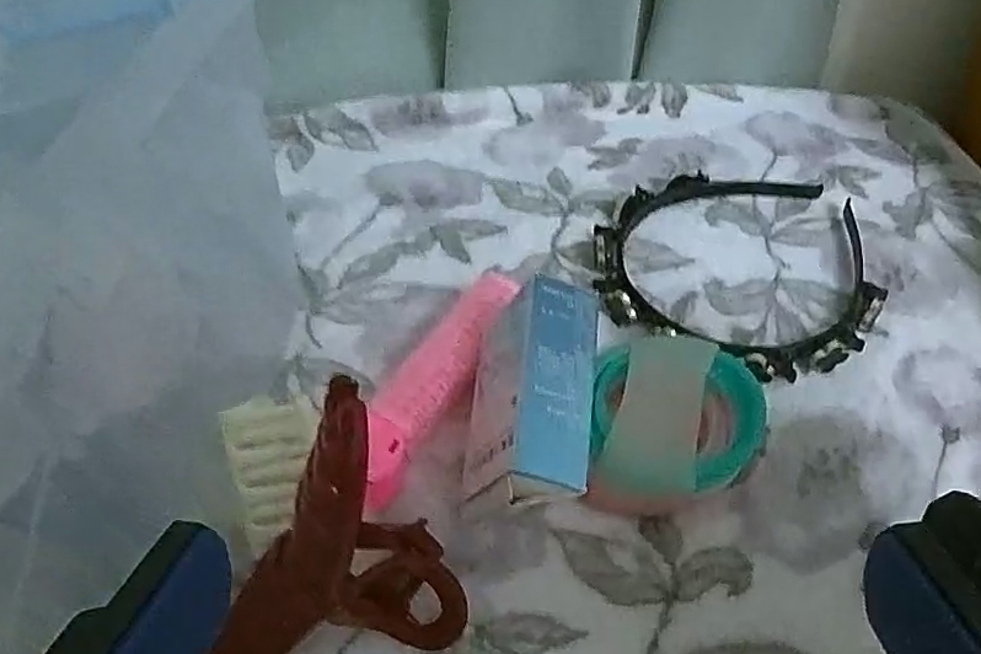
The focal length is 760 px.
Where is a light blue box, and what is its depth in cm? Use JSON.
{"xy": [540, 390], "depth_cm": 23.2}
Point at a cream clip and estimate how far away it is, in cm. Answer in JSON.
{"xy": [264, 456], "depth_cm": 23.2}
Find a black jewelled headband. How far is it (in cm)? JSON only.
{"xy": [733, 268], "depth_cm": 34.6}
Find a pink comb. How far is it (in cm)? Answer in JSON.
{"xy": [429, 384], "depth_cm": 27.6}
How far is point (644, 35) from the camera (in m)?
0.427
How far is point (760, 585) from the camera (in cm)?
23.6
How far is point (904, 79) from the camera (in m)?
0.455
